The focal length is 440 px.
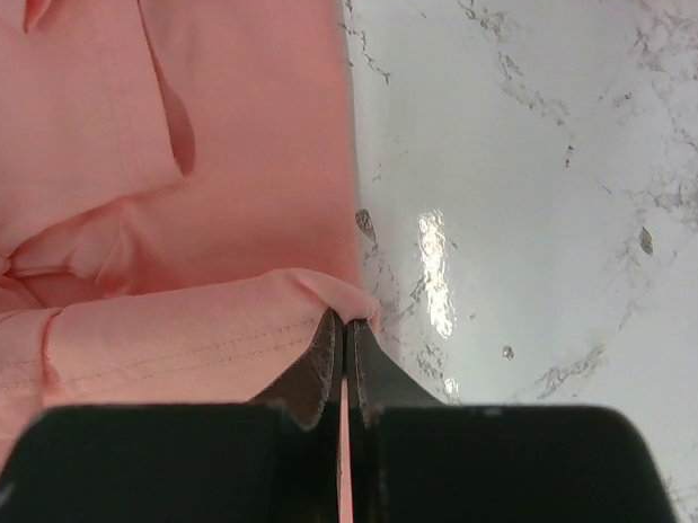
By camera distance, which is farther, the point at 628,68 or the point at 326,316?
the point at 628,68

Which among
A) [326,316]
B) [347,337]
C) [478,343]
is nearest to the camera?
[347,337]

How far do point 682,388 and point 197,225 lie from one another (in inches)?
9.73

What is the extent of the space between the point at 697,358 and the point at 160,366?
24.4 centimetres

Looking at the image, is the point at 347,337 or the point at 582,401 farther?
the point at 582,401

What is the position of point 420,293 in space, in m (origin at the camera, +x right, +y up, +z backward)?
(0.033, -0.015, -0.207)

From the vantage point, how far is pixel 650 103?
184mm

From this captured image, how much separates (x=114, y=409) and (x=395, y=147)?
0.172 meters

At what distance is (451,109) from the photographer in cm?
18.6

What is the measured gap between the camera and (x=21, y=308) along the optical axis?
198 millimetres

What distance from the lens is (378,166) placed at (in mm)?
193

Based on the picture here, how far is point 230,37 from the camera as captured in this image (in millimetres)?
175

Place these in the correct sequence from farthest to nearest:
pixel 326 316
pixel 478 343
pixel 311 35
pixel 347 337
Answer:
pixel 478 343 > pixel 311 35 > pixel 326 316 > pixel 347 337

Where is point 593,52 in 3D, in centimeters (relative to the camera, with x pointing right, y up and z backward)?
(10.1, 8.6, -17.9)

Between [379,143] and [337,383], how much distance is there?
0.126 meters

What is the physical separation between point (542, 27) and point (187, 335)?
7.18 inches

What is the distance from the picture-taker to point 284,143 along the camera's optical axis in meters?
0.185

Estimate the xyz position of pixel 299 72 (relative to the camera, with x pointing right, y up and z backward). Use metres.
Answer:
(-0.020, 0.077, -0.179)

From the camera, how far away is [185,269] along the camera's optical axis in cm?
19.5

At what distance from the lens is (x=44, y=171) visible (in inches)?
7.25

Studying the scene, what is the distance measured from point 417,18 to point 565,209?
0.104 metres

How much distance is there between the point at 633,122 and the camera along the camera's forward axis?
0.609 ft

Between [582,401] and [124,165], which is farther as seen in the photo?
[582,401]
